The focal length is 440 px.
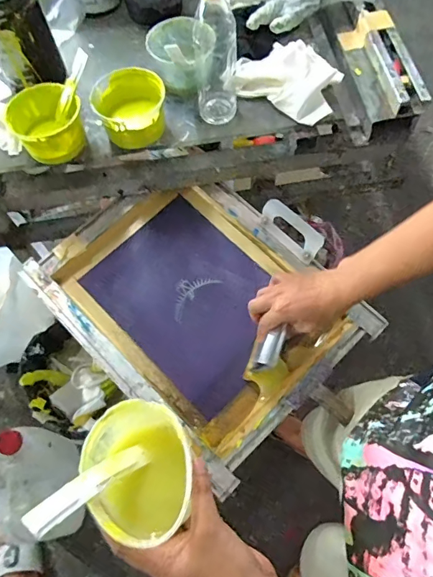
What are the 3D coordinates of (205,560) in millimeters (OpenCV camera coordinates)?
(-9, 220, 350)

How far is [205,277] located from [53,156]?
1.025 feet

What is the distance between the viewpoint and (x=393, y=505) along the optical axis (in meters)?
0.325

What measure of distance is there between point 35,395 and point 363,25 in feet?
3.415

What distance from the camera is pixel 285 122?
73.8 centimetres

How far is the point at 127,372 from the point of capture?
2.251 feet

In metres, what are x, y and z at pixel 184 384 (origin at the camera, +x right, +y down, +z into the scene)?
(-0.052, 0.156, 0.708)

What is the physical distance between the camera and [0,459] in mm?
1029

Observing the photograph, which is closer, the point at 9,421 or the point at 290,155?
the point at 290,155

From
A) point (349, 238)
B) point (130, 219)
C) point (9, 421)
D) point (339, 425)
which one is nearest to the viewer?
point (339, 425)

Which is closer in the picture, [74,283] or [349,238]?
[74,283]

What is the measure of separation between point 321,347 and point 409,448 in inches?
13.89

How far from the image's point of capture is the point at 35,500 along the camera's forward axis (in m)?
1.014

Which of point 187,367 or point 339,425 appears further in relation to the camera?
point 187,367

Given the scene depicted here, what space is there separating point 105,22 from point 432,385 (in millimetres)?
893

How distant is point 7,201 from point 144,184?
0.244 metres

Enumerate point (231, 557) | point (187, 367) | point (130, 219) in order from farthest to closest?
point (130, 219), point (187, 367), point (231, 557)

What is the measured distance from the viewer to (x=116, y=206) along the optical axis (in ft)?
2.635

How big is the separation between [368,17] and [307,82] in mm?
200

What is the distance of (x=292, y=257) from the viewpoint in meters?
0.753

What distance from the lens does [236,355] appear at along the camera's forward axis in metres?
0.730

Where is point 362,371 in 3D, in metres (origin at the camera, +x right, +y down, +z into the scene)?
(0.452, 0.258, 1.364)

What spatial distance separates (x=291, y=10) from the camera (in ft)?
2.645
